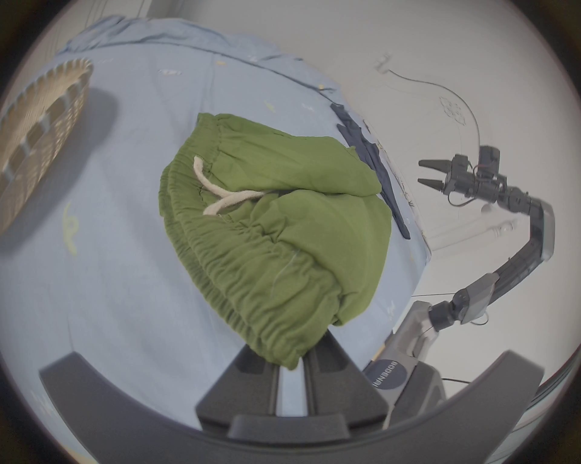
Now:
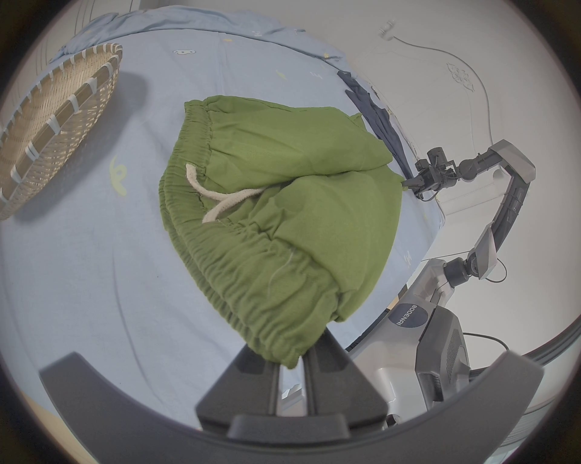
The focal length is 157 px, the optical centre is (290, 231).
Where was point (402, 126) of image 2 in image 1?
[390, 161]
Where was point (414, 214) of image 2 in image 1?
[399, 257]
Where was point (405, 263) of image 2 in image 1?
[388, 315]
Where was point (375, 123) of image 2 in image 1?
[364, 158]
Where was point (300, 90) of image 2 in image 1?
[287, 124]
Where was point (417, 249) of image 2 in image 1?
[401, 296]
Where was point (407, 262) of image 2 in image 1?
[389, 313]
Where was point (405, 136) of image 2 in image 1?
[393, 171]
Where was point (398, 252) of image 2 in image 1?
[381, 305]
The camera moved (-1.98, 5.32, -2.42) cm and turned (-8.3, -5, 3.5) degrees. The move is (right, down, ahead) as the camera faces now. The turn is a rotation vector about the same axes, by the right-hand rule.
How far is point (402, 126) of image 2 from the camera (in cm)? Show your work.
Match in image 1: (390, 161)
Lens distortion: too large to triangulate
Depth by eye ≈ 74.1 cm
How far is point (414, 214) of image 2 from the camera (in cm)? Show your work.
Match in image 1: (399, 257)
Lens distortion: too large to triangulate
Depth by eye ≈ 41.8 cm
